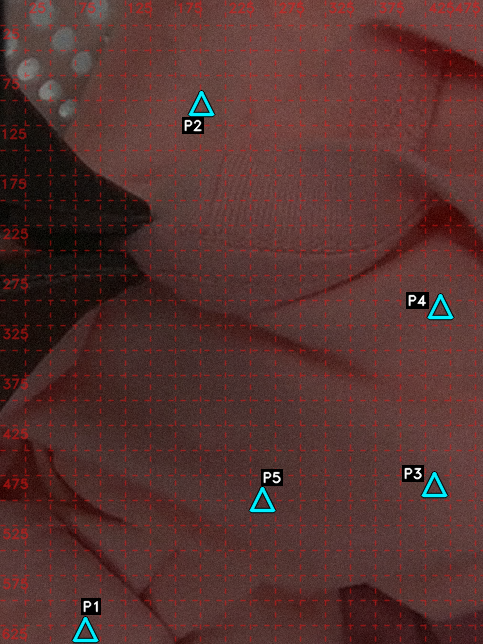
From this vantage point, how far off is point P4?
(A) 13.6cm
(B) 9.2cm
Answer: A
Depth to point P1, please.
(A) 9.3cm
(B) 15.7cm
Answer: B
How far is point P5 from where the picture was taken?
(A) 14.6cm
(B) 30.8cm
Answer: A
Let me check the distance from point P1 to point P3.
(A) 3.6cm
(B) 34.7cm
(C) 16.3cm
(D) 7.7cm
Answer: D
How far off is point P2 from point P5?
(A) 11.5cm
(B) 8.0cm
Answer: B
